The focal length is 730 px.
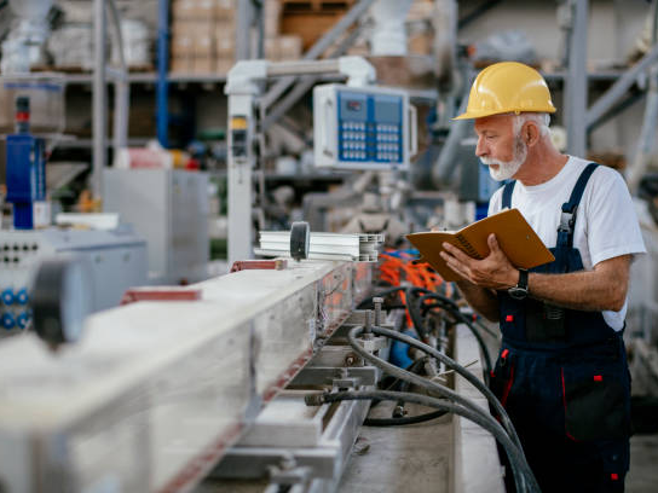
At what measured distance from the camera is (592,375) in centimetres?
164

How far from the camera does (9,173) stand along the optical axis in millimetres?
3283

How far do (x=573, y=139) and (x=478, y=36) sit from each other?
11.9 ft

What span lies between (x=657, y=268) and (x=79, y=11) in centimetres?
619

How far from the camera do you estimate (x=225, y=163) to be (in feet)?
23.1

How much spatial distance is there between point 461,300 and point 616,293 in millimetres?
1260

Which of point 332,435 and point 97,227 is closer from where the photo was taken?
point 332,435

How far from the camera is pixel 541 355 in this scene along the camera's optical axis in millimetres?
1688

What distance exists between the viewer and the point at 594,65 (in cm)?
695

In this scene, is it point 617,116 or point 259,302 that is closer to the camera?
point 259,302

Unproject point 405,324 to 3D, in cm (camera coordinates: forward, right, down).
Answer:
(247, 26, 26)

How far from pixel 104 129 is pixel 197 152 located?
1708 mm

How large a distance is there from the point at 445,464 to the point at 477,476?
23 centimetres

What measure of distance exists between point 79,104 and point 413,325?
6956 millimetres

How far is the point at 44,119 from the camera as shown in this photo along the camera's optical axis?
4.14 metres

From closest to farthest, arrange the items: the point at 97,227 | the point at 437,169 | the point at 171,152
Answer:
the point at 97,227
the point at 437,169
the point at 171,152

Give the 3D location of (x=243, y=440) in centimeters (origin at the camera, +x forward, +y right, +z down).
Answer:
(111, -13, 29)

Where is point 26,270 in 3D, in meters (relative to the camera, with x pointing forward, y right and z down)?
(3.14, -1.29, 0.10)

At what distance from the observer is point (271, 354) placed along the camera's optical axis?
46.5 inches

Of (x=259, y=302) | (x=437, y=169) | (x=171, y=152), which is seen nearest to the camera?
(x=259, y=302)

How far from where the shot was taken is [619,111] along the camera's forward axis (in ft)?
25.2

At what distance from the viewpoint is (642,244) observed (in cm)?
161
